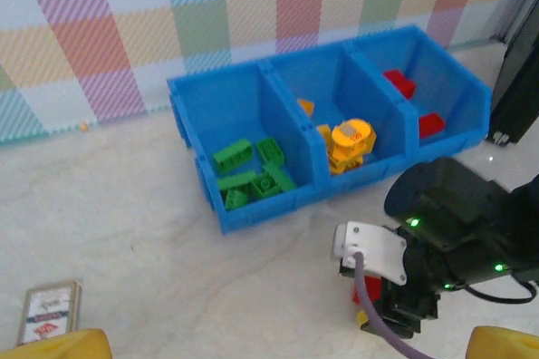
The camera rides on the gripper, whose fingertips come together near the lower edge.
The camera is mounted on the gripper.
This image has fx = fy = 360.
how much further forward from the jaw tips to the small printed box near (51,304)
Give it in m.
0.270
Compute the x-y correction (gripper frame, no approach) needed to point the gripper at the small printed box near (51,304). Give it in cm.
left: 28.5 and down: 21.7
